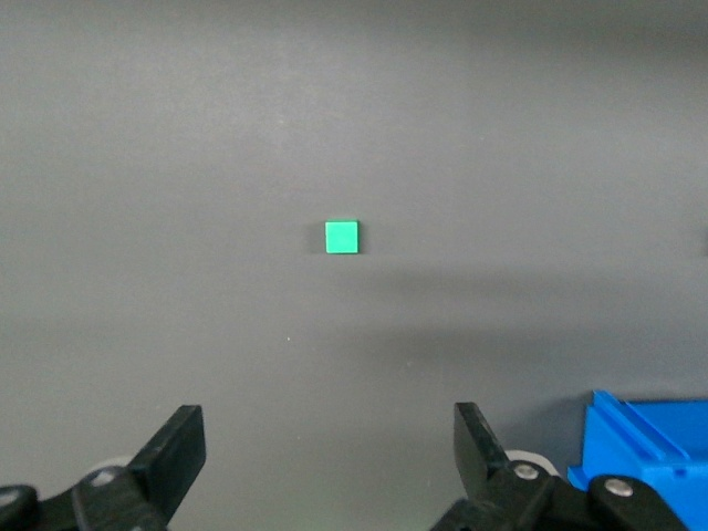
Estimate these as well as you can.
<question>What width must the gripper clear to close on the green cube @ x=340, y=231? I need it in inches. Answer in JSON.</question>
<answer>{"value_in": 1.5}</answer>
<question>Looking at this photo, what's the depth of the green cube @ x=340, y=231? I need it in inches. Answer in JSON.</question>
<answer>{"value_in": 19.9}</answer>
